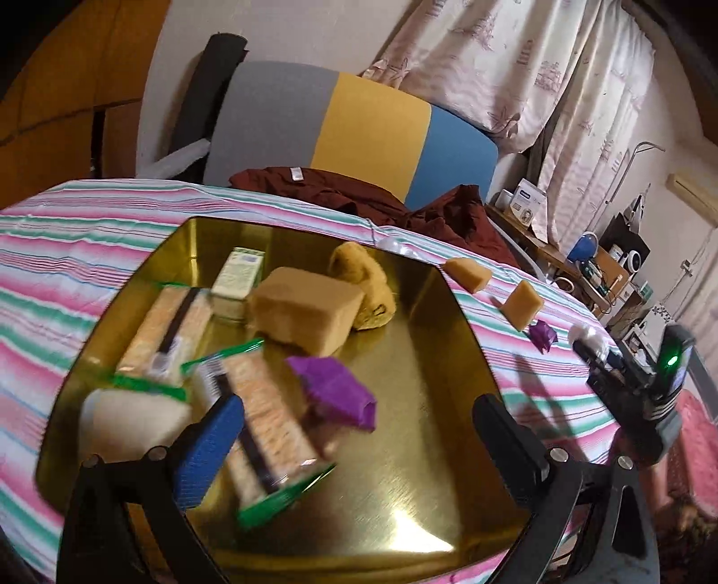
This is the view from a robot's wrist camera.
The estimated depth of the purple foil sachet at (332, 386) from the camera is 6.2 in.
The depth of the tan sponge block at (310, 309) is 7.6 in.
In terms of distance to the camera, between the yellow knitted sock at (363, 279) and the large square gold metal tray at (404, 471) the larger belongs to the yellow knitted sock.
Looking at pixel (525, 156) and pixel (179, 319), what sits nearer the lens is pixel (179, 319).
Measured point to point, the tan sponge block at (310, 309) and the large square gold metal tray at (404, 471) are 5.3 in apart.
